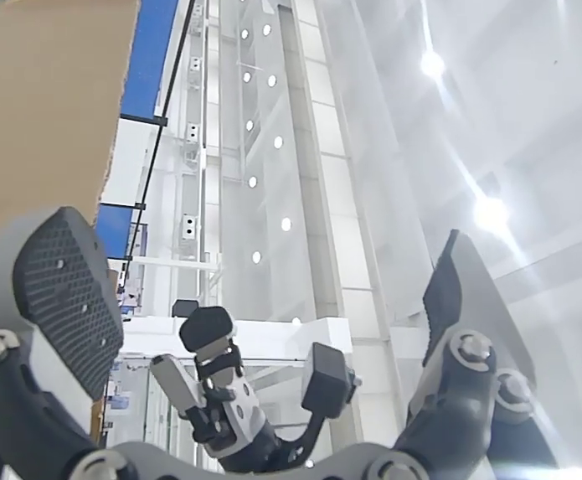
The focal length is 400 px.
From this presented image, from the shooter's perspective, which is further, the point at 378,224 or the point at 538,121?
the point at 378,224

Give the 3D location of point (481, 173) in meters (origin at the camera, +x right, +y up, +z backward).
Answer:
(2.188, 0.764, -4.754)

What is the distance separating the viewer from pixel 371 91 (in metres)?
5.79

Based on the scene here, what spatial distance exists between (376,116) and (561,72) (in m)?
2.26

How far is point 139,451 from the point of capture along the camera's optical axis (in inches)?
2.51

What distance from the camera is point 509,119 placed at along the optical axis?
449.0cm

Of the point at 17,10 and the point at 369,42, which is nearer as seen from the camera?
the point at 17,10

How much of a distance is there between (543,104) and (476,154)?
843 mm

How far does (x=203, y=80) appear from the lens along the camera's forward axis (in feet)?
24.36

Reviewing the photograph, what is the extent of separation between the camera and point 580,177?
393.3 centimetres

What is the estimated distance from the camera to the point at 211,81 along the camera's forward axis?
7.69 meters

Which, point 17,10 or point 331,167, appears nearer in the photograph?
point 17,10

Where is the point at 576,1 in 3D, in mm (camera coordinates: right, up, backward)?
(2772, 2306, -3813)

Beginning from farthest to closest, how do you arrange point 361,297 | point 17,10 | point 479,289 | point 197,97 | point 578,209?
point 197,97, point 361,297, point 578,209, point 17,10, point 479,289

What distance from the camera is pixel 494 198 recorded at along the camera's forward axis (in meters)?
4.64

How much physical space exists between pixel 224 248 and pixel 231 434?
7026 millimetres

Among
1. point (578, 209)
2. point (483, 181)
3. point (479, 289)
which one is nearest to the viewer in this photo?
point (479, 289)

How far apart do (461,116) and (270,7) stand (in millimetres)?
4263

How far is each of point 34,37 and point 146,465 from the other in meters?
0.26

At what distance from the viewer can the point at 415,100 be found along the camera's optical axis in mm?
5419

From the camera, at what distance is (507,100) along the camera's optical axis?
4.50 meters

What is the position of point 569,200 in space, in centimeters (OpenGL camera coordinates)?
(268.0, 38.1, -402.2)

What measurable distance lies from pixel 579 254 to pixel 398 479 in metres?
4.72
